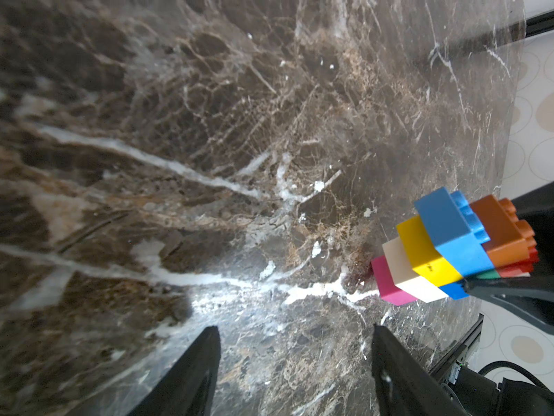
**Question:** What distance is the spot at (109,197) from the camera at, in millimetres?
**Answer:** The camera is 86mm from the spot at (109,197).

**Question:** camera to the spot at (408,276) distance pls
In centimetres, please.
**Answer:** 16.0cm.

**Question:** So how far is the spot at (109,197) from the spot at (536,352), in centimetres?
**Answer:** About 88.5cm.

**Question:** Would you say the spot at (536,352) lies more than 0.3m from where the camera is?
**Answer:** yes

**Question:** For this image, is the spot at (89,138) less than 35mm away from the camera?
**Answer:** no

